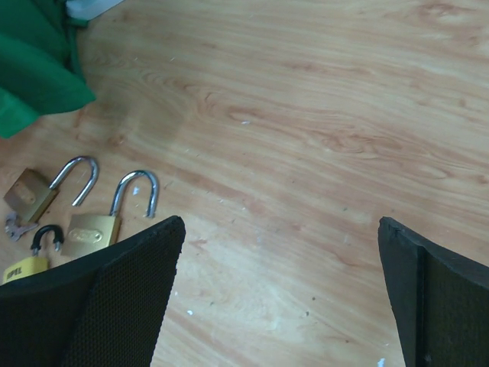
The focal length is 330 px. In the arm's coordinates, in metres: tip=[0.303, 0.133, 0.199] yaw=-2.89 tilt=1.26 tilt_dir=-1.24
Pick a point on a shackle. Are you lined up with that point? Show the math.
Shackle: at (140, 172)
Where the gripper would land if lowered vertically: (334, 270)
Offset right in the image ≈ -0.233 m
Offset up in the image ≈ 0.124 m
Image right, in the arm's axes = (cos(yaw), sin(yaw)) = (cos(-2.89), sin(-2.89)) = (-0.969, -0.249)
Image up, in the arm's axes = (-sin(yaw), cos(yaw)) = (0.249, -0.969)
Move = offset right × image right + offset up × image up = -0.233 × (-0.969, -0.249) + 0.124 × (0.249, -0.969) = (0.257, -0.062) m
Target = tip + move = (0.303, 0.133) + (0.257, -0.062) = (0.560, 0.071) m
Length of the move = √(0.257² + (-0.062)²) = 0.264 m
Lined up (within 0.02 m)? 0.264 ≥ 0.02, so no
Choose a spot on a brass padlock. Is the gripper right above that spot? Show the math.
Brass padlock: at (93, 228)
Where the gripper would land if lowered vertically: (334, 270)
Offset right in the image ≈ -0.278 m
Offset up in the image ≈ 0.053 m
Image right, in the arm's axes = (cos(yaw), sin(yaw)) = (cos(-2.89), sin(-2.89)) = (-0.969, -0.249)
Image up, in the arm's axes = (-sin(yaw), cos(yaw)) = (0.249, -0.969)
Move = offset right × image right + offset up × image up = -0.278 × (-0.969, -0.249) + 0.053 × (0.249, -0.969) = (0.283, 0.018) m
Target = tip + move = (0.303, 0.133) + (0.283, 0.018) = (0.586, 0.151) m
Length of the move = √(0.283² + 0.018²) = 0.284 m
Lined up (within 0.02 m)? 0.284 ≥ 0.02, so no
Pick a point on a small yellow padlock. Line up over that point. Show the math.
Small yellow padlock: at (30, 265)
Where the gripper would land if lowered vertically: (334, 270)
Offset right in the image ≈ -0.349 m
Offset up in the image ≈ 0.012 m
Image right, in the arm's axes = (cos(yaw), sin(yaw)) = (cos(-2.89), sin(-2.89)) = (-0.969, -0.249)
Image up, in the arm's axes = (-sin(yaw), cos(yaw)) = (0.249, -0.969)
Move = offset right × image right + offset up × image up = -0.349 × (-0.969, -0.249) + 0.012 × (0.249, -0.969) = (0.341, 0.075) m
Target = tip + move = (0.303, 0.133) + (0.341, 0.075) = (0.644, 0.208) m
Length of the move = √(0.341² + 0.075²) = 0.349 m
Lined up to begin with (within 0.02 m)? 0.349 ≥ 0.02, so no
